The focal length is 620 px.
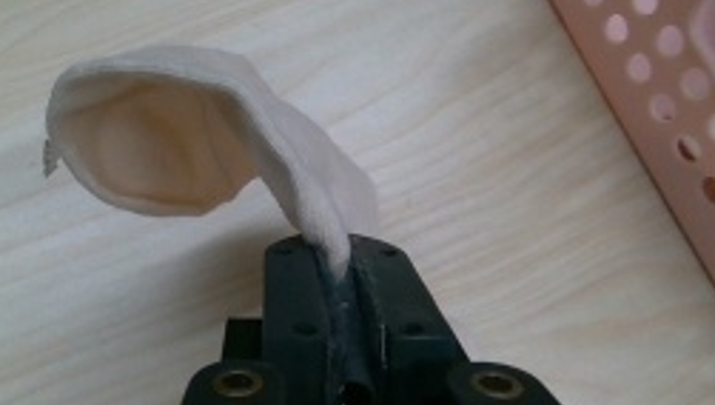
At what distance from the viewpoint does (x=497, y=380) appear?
0.252 ft

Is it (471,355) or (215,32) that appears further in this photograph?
(215,32)

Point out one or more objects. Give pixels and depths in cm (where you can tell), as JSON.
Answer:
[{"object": "pale peach sock", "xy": [215, 144]}, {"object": "basket", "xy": [699, 155], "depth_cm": 20.8}]

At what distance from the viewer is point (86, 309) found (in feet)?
0.605

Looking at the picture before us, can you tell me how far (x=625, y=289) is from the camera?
21.7cm

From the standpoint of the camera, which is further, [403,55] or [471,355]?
[403,55]

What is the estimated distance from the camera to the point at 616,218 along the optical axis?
225 mm

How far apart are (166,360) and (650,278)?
0.163 metres

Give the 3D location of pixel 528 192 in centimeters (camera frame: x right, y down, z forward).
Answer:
(5.7, -0.3, 22.2)

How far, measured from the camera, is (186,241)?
19.7 centimetres

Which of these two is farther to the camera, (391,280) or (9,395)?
(9,395)

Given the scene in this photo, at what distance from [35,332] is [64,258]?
0.025m

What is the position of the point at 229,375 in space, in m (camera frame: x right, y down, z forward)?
(-0.016, 0.021, 0.072)

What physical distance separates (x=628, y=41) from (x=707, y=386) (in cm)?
11.5

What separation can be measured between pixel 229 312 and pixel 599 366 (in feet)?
0.397

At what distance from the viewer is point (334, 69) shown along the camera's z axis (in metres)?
0.225

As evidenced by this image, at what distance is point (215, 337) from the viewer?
18.9cm

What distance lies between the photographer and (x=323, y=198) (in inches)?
4.47
